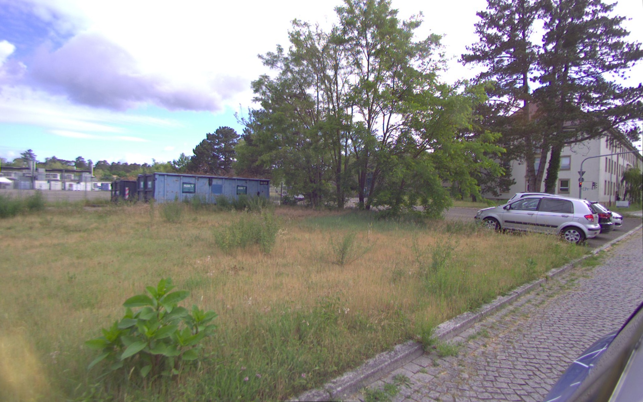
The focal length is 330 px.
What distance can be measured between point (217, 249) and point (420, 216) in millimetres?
8921

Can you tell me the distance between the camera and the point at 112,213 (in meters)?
12.7

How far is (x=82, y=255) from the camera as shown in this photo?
666 centimetres

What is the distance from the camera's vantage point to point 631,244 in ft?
37.0

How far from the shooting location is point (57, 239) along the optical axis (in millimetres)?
8478

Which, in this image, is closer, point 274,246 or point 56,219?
point 274,246

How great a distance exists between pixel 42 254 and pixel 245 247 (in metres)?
4.03

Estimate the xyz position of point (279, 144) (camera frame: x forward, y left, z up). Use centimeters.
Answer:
(1654, 189, 250)

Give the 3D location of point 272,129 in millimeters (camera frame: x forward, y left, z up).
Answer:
(15445, 2084, 3020)

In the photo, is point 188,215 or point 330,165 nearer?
point 188,215

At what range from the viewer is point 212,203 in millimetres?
16486

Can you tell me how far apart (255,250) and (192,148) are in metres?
75.6

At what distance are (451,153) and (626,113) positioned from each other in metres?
19.2

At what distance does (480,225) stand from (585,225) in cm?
298

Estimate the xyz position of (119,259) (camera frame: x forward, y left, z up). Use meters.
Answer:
(6.48, 3.85, -1.17)

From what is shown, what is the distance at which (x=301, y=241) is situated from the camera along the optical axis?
8.84 m

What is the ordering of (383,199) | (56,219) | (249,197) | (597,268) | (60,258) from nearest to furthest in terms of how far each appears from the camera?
(60,258)
(597,268)
(56,219)
(383,199)
(249,197)

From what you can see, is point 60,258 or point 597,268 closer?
point 60,258

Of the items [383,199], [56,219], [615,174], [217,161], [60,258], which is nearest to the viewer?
[60,258]

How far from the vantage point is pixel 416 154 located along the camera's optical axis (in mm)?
14116

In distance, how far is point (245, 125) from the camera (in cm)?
1917

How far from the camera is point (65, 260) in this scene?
603 cm

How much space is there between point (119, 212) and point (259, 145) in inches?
260
